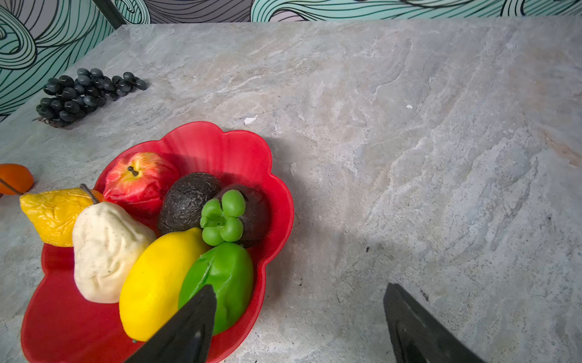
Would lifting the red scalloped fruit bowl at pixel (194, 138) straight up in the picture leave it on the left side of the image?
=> Yes
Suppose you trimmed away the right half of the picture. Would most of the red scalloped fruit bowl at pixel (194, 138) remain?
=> Yes
